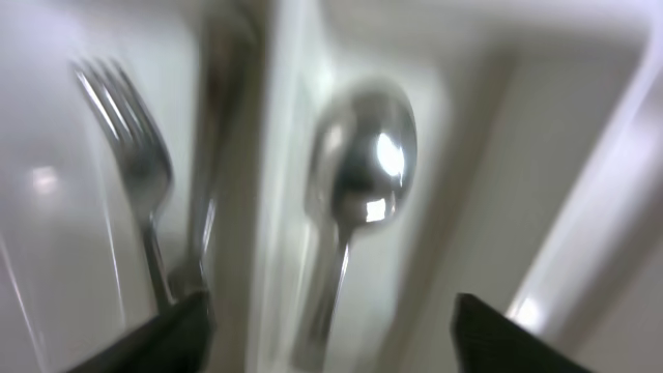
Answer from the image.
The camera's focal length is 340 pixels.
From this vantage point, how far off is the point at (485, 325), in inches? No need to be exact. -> The point at (485, 325) sits about 3 inches away.
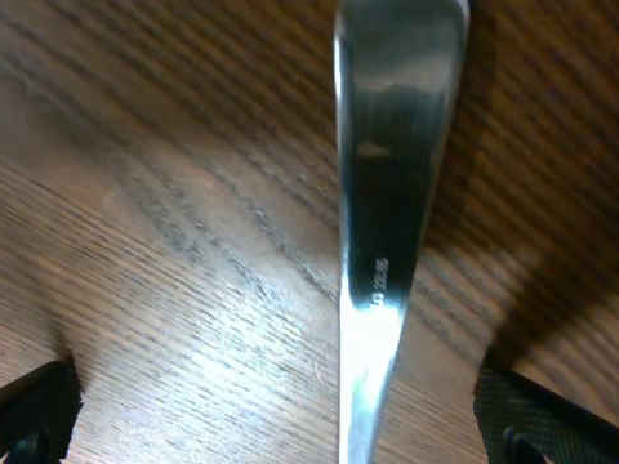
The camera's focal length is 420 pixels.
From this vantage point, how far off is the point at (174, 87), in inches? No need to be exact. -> The point at (174, 87) sits about 3 inches away.
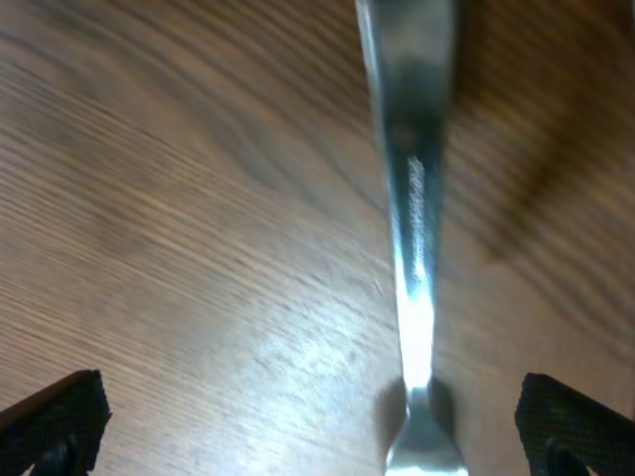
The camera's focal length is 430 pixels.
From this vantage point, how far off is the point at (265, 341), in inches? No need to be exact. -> The point at (265, 341) sits about 5 inches away.
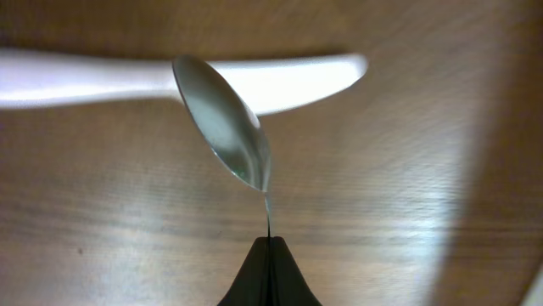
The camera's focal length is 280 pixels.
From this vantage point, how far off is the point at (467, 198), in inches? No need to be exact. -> The point at (467, 198) sits about 6 inches away.
